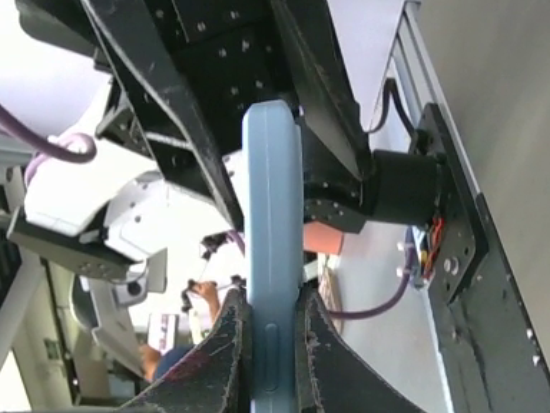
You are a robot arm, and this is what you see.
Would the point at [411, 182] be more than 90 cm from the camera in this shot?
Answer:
No.
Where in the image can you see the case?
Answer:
[271, 204]
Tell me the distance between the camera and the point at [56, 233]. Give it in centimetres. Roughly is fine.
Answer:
52 cm.
